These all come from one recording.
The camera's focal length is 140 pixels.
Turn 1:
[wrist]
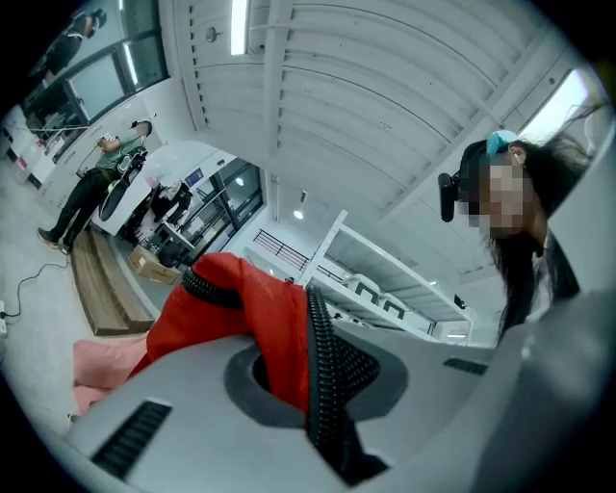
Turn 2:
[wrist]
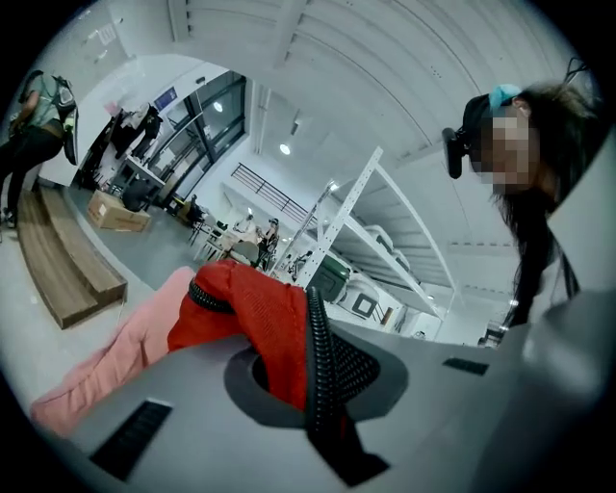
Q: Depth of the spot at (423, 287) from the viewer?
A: Approximately 1716mm.
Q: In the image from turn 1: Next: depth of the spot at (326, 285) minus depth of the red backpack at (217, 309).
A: Approximately 779mm.
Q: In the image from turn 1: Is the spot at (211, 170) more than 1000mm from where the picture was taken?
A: Yes.
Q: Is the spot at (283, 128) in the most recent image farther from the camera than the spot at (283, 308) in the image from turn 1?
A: Yes.
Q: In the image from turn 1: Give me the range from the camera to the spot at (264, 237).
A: Approximately 6675mm.
